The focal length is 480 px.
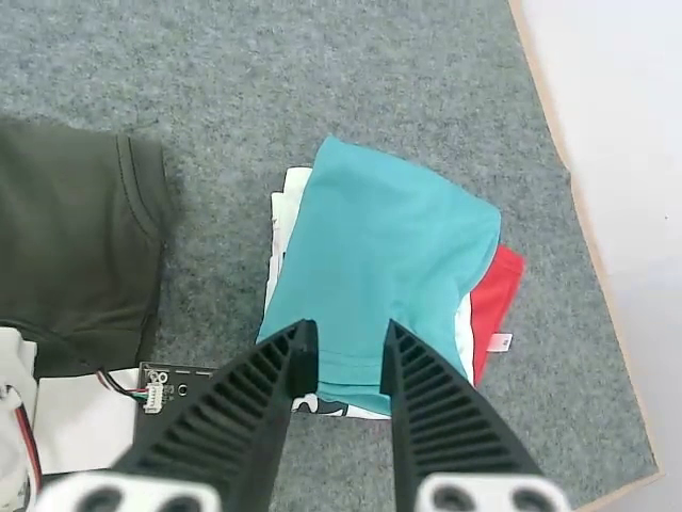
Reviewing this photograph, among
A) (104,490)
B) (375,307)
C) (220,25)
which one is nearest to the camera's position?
(104,490)

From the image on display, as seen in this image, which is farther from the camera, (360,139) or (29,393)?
(360,139)

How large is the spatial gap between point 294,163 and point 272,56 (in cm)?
9.6

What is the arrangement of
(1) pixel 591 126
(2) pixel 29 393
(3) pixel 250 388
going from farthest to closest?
(1) pixel 591 126 > (2) pixel 29 393 > (3) pixel 250 388

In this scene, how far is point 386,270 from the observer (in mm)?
314

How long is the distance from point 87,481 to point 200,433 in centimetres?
2.1

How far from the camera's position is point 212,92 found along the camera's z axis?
14.29 inches

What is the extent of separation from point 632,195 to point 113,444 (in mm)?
482

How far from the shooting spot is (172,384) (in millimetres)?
204

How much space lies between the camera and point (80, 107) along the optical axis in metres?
0.32

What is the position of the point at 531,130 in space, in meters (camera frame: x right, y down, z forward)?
(0.198, -0.124, 0.495)

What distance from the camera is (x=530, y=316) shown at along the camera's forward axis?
42.3cm

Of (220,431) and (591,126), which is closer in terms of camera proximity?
(220,431)

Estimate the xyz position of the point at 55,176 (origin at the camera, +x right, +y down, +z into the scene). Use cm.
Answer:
(-17.5, -4.7, 30.2)

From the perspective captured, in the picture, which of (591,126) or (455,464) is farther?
(591,126)

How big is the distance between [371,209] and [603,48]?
0.34 m

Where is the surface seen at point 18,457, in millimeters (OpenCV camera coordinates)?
(-117, 75, 178)

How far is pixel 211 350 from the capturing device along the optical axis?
12.09 inches

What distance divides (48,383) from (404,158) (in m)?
0.31

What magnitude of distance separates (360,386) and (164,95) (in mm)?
243

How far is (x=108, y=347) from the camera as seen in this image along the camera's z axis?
0.934ft

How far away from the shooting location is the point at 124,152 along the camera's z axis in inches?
12.72

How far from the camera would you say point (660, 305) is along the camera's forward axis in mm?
447
